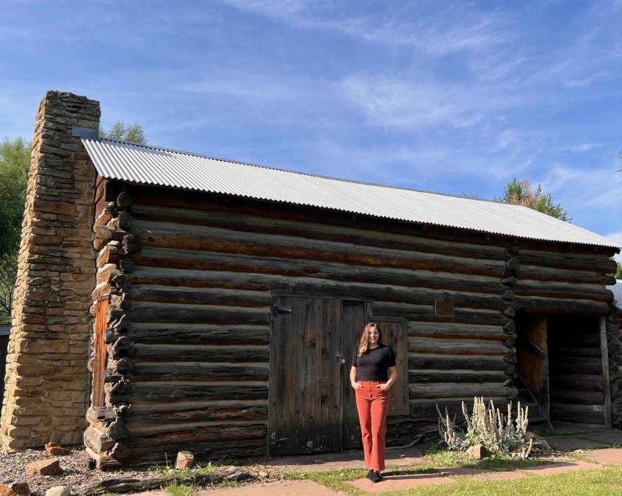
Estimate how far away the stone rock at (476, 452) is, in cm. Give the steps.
Opposite edges: (465, 452), (488, 452)
Physical size ~ 33.6 cm
Size in pixels = 488 - 465 = 23 px
Focal length ~ 570 px
Depth = focal length * physical size / size in pixels = 570 * 33.6 / 23 = 832.7 cm
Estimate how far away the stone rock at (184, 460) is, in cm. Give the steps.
Opposite edges: (175, 461), (194, 461)
Physical size ~ 24.6 cm
Size in pixels = 194 - 175 = 19 px
Depth = focal length * physical size / size in pixels = 570 * 24.6 / 19 = 738.0 cm
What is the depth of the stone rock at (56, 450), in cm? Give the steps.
Opposite edges: (45, 450), (68, 450)
Physical size ~ 34.4 cm
Size in pixels = 68 - 45 = 23 px
Depth = focal length * physical size / size in pixels = 570 * 34.4 / 23 = 852.5 cm
